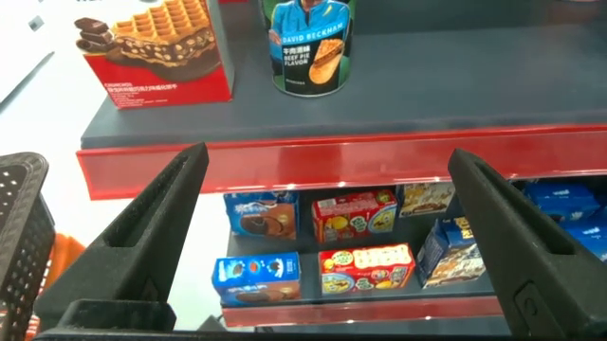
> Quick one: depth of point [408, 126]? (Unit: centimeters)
22.9 cm.
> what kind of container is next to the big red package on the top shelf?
can
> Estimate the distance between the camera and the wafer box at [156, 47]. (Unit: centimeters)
20.8 cm.
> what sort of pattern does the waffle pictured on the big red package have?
a grid of squares
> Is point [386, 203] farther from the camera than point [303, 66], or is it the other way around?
Point [386, 203].
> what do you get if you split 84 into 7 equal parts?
each part would be 12.
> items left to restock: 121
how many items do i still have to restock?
you still have 121 items left to restock.
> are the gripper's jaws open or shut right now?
open
